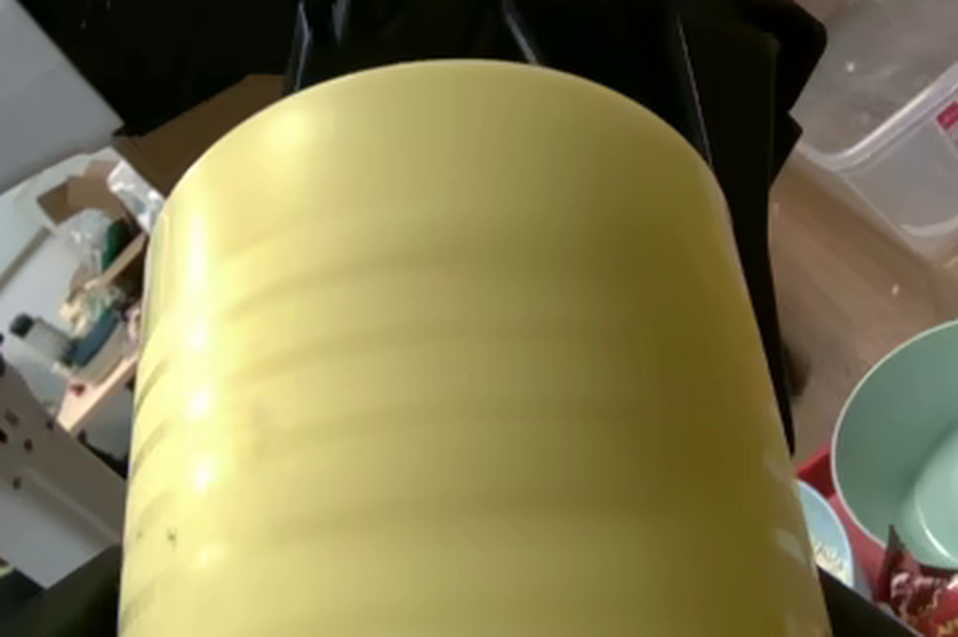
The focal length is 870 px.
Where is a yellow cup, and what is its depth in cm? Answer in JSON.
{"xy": [466, 541], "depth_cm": 6.1}
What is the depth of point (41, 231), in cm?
240.5
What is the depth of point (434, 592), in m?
0.060
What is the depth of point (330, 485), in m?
0.064
